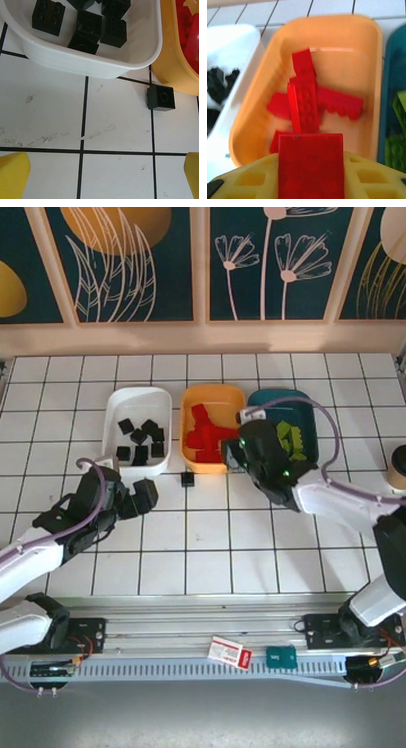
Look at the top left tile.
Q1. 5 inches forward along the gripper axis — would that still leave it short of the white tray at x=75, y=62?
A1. no

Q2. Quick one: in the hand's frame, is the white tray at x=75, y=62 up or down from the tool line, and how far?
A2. 1.4 inches up

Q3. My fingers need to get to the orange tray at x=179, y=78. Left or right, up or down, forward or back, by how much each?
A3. 3.8 inches right, then 0.1 inches up, then 5.4 inches forward

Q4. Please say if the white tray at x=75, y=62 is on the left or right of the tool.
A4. left

